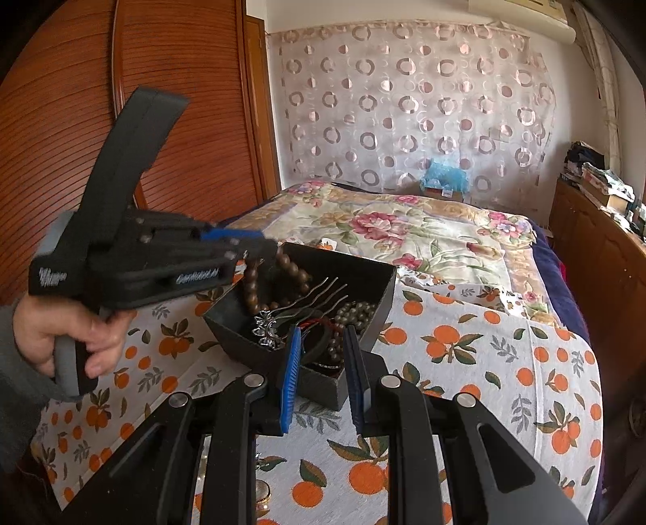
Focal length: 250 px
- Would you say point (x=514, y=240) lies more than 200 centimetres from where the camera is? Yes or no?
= No
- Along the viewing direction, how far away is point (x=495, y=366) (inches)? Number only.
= 7.0
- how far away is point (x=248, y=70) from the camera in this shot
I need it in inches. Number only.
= 37.4
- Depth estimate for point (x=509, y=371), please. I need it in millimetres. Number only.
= 170
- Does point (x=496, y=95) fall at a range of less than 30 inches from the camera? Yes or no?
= No
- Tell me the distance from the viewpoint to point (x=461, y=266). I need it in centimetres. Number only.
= 76.4
